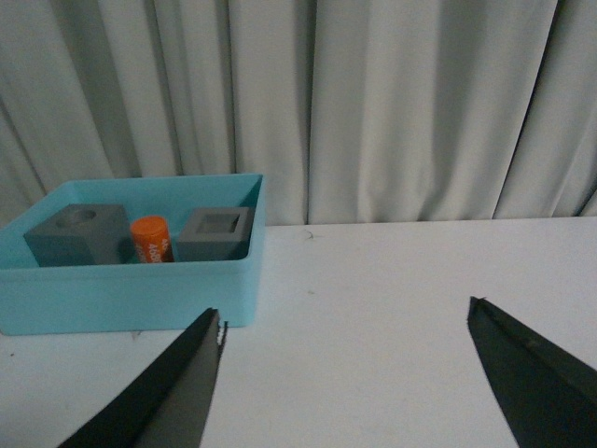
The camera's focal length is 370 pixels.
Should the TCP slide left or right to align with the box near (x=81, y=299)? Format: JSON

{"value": "left"}

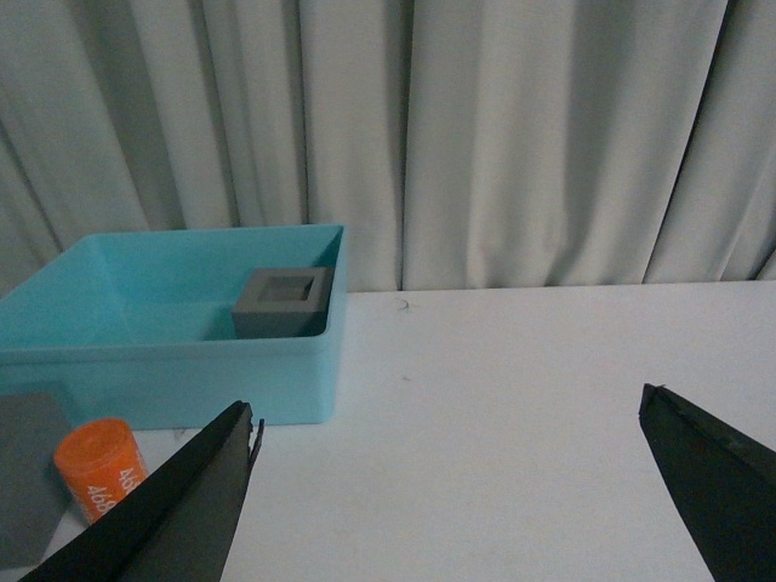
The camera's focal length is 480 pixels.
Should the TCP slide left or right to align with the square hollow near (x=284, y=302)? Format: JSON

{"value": "left"}

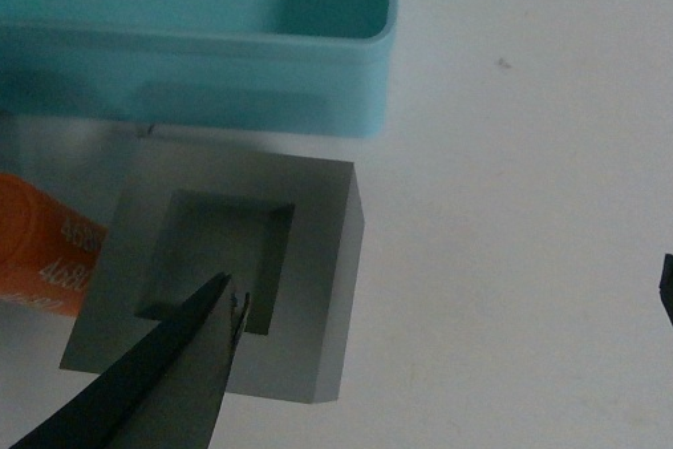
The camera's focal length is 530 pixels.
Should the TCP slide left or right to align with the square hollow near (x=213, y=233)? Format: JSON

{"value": "left"}

